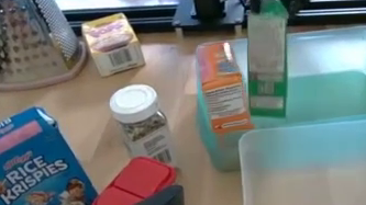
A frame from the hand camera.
Which is at less depth: the red-lidded box at (133, 189) or the small white-capped spice jar at (136, 120)? Answer in a sentence.
Between the red-lidded box at (133, 189) and the small white-capped spice jar at (136, 120), the lens is nearest to the red-lidded box.
Distance from the spot at pixel (301, 165) to the orange carton at (225, 87)? Use inches. Answer in a sentence.
As the crow flies, the orange carton at (225, 87) to the spot at pixel (301, 165) is 5.3 inches.
Estimate depth: the orange carton at (225, 87). Use inches. Answer in a sentence.
Measured from the camera, the orange carton at (225, 87) is 13.3 inches away.
What distance separates the spot at pixel (364, 144) from the camera? Use inches. Answer in a sentence.
The image puts the spot at pixel (364, 144) at a depth of 14.1 inches.
how far away is the small white-capped spice jar at (136, 120) from the red-lidded box at (133, 189)
Use inches. Answer in a sentence.
A string stretched from the red-lidded box at (133, 189) to the small white-capped spice jar at (136, 120) would measure 2.9 inches.
What depth does the camera see the spot at pixel (78, 182) at? Use inches. Answer in a sentence.
In this image, the depth of the spot at pixel (78, 182) is roughly 14.4 inches.
i need the depth for the spot at pixel (123, 122)
Use inches. Answer in a sentence.
The spot at pixel (123, 122) is at a depth of 14.2 inches.
How far away from the viewer does the spot at pixel (301, 165) sit? Use inches. Answer in a sentence.
The estimated depth of the spot at pixel (301, 165) from the camera is 15.1 inches.
